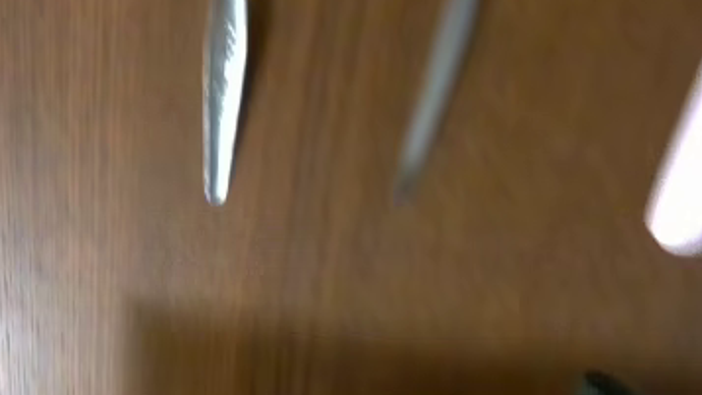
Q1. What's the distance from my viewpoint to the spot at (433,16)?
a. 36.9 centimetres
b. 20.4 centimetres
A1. b

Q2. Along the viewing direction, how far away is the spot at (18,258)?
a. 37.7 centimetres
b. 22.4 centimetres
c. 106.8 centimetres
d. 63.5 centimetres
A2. b

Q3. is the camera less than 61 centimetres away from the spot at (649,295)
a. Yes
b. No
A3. a

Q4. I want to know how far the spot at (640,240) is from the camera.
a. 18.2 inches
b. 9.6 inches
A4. b

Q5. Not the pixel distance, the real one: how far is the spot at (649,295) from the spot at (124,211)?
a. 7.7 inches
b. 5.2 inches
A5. a

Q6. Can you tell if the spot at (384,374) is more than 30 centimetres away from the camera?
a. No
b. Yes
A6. a

